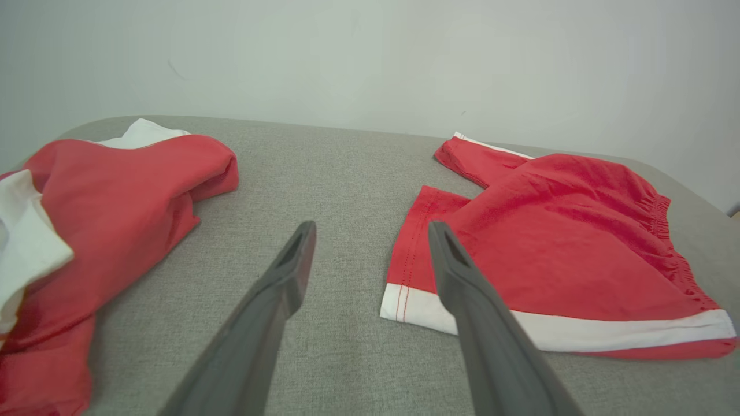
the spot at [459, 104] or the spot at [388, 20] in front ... spot at [388, 20]
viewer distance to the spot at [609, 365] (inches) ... 7.6
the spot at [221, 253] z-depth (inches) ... 8.4
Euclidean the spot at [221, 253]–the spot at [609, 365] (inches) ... 11.6
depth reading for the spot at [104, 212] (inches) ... 6.8
